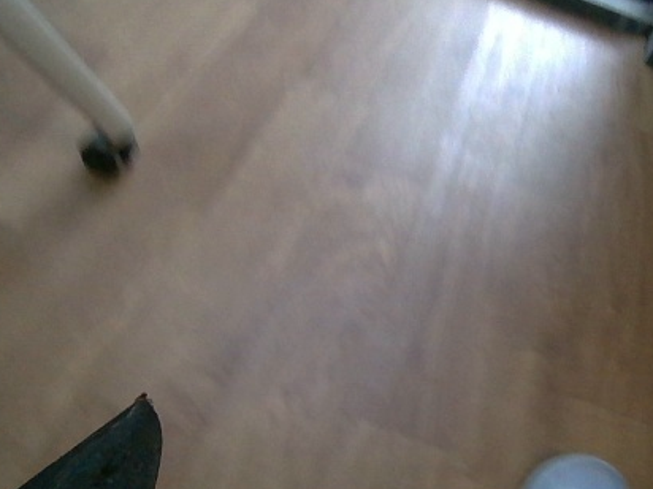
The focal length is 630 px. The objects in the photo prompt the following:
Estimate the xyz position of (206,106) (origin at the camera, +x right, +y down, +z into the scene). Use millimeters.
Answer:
(-149, -172, 816)

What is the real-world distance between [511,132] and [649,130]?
248mm

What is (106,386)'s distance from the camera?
56.1 cm

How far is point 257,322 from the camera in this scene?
0.626m

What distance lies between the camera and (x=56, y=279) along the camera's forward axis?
62.1 centimetres

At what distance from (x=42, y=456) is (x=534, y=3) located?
3.583 feet

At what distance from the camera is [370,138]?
82.9 centimetres

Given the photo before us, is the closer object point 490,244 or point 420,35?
point 490,244

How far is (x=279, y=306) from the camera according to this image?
0.641 meters

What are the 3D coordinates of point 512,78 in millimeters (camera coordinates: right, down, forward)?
(290, -258, 990)

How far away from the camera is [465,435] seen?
582 millimetres

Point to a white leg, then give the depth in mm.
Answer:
[8,21], 527 mm

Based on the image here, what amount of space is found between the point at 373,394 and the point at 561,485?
19.0 cm

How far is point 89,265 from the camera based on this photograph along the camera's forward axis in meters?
0.636

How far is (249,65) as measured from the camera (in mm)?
887

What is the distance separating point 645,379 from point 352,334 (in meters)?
0.319

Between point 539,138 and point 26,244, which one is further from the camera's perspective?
point 539,138

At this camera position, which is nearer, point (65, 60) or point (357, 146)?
point (65, 60)
